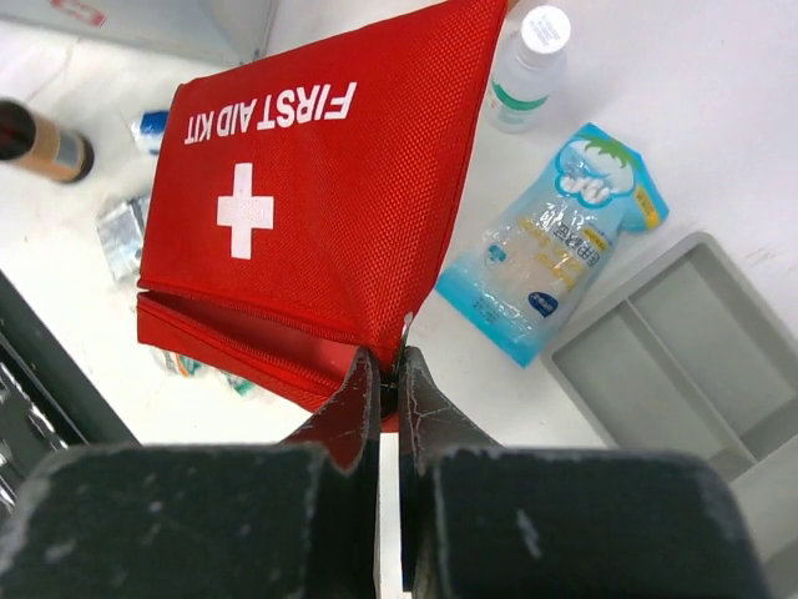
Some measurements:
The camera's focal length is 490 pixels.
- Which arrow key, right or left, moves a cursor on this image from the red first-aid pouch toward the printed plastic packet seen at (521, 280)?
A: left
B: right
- B: right
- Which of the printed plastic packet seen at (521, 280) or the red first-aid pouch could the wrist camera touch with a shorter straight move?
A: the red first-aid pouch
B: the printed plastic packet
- A: the red first-aid pouch
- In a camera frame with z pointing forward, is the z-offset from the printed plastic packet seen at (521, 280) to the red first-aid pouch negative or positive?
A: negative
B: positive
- A: negative
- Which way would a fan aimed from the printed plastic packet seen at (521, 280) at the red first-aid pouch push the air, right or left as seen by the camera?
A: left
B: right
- A: left
